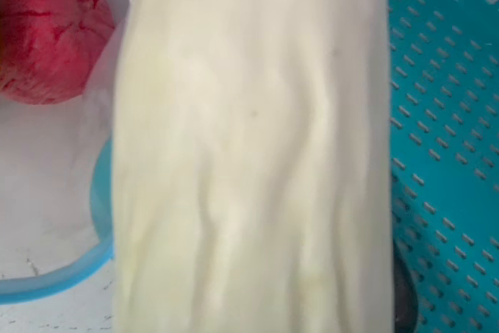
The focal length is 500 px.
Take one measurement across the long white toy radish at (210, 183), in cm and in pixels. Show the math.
Physical size ≈ 4.0 cm
Opposite edges: (112, 186), (390, 180)
Size in the image = sqrt((390 - 112)^2 + (186 - 180)^2) = 278 px
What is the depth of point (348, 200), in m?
0.066
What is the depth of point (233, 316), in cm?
6.3
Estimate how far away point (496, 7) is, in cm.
31.0
